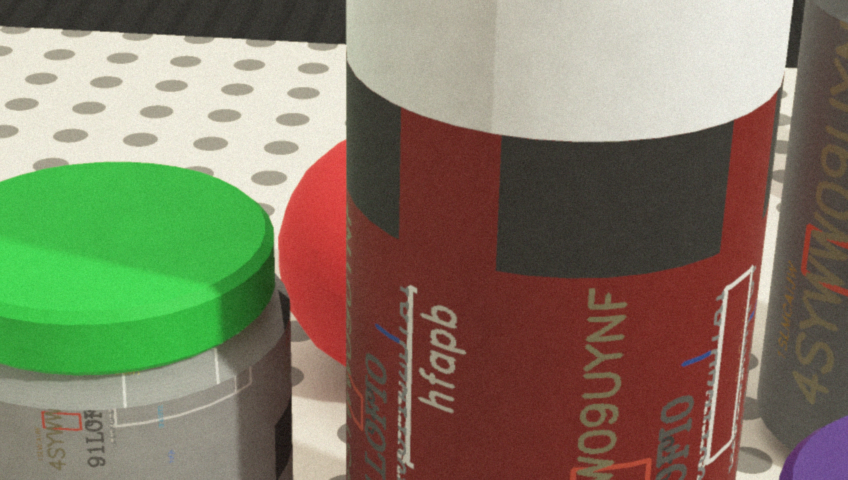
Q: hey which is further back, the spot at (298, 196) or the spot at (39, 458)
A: spot at (298, 196)
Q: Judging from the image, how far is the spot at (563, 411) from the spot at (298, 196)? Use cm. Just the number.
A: 19.1
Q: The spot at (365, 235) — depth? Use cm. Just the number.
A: 35.9
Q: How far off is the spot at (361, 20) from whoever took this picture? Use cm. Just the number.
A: 34.1
